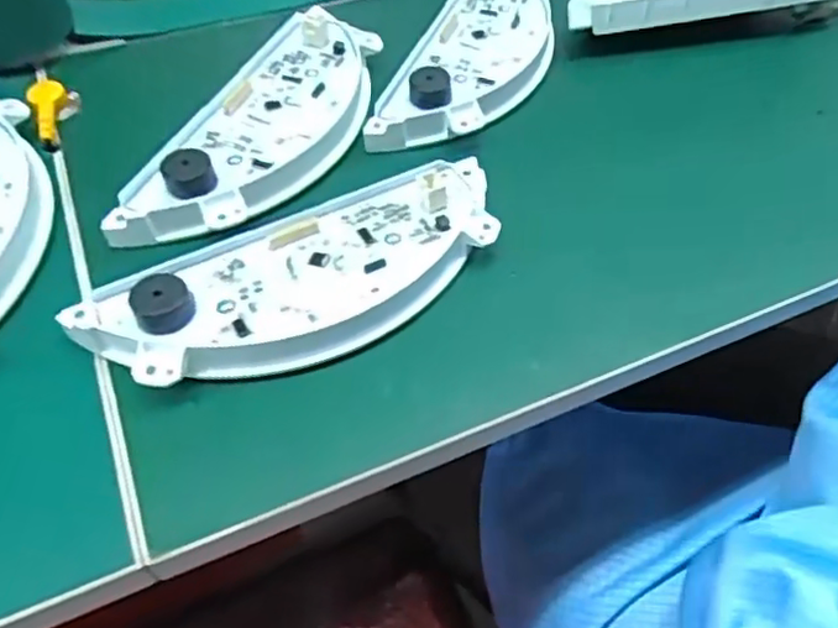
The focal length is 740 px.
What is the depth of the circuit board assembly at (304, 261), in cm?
30.3
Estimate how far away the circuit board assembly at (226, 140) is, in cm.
35.8
